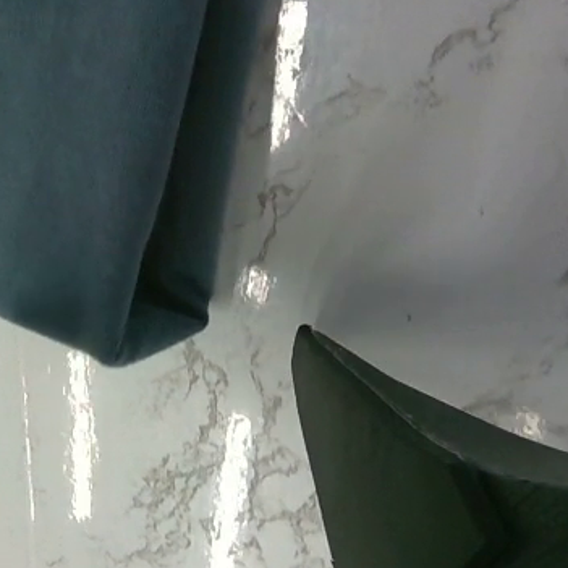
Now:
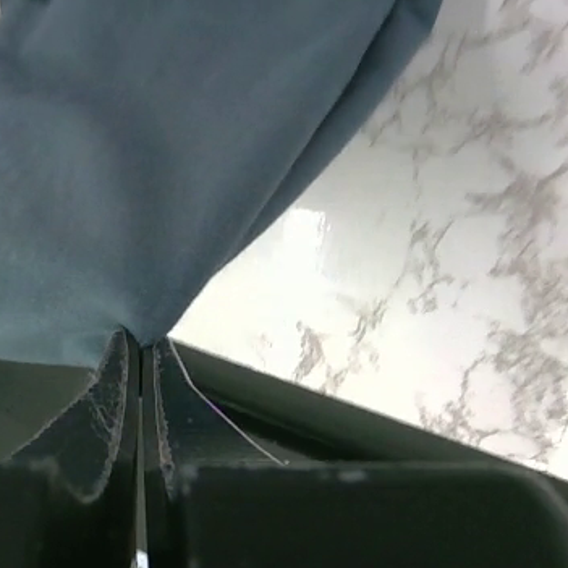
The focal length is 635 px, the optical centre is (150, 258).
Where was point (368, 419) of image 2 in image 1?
out of view
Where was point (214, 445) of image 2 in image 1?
on the gripper
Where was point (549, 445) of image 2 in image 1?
out of view
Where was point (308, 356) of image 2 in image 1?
out of view
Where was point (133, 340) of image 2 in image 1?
on the gripper
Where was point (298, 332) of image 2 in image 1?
out of view
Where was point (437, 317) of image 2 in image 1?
out of view
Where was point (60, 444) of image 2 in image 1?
on the gripper
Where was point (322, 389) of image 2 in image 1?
out of view
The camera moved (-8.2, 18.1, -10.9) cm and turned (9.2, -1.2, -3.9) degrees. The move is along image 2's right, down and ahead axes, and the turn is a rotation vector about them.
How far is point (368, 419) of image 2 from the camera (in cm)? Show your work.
Same point in image 1: out of view, so can't triangulate
Depth: about 31.7 cm
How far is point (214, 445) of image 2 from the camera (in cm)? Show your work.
Same point in image 1: it moves with the camera, so can't triangulate
Depth: about 8.2 cm
